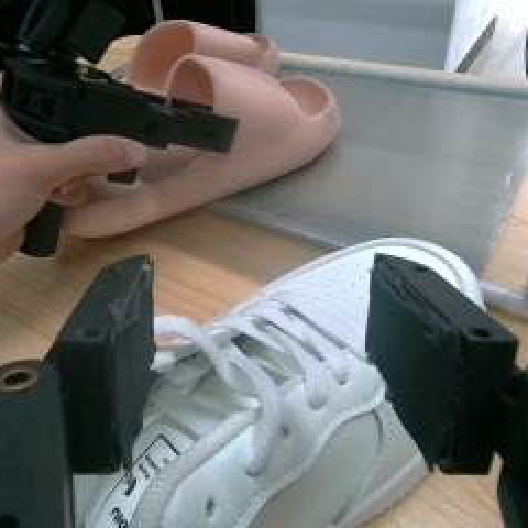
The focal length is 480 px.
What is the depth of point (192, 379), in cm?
17.3
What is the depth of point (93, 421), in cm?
7.5
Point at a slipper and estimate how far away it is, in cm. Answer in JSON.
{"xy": [174, 38], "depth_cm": 43.6}
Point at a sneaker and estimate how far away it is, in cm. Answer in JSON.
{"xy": [276, 445], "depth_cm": 12.3}
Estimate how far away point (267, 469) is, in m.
0.119
